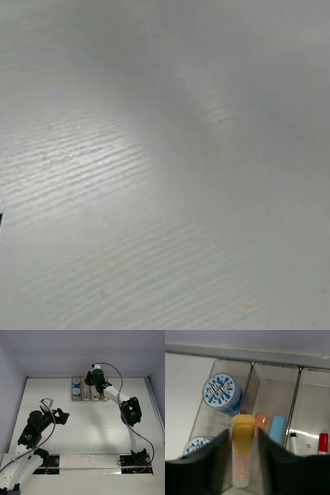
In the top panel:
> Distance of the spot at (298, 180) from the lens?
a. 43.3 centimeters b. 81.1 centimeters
a
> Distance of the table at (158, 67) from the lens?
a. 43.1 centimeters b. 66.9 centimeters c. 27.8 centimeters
a
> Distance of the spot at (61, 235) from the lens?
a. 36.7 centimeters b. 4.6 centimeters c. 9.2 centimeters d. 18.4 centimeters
a
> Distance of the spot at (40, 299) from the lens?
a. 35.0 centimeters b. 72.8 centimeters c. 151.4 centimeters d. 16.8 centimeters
a
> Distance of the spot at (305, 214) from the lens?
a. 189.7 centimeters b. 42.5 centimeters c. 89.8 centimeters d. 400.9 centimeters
b
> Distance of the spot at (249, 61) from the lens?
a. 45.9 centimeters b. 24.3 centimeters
a
